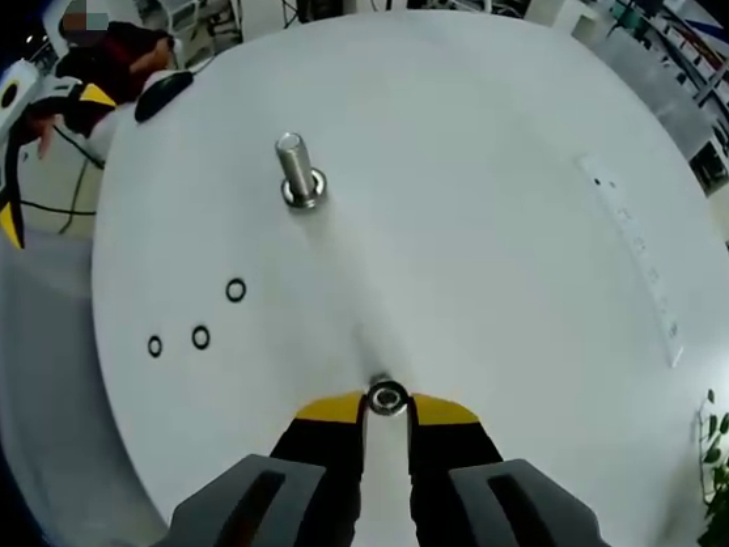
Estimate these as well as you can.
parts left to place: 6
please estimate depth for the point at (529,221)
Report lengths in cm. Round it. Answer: roughly 21 centimeters
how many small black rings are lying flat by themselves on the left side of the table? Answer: three rings
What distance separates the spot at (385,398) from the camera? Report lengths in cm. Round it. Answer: roughly 12 centimeters
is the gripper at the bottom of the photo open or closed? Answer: closed on a small metal part
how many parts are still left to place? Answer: there are 6 parts left to place.
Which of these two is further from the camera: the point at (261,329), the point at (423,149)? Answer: the point at (423,149)
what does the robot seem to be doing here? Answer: picking up or placing small metal parts
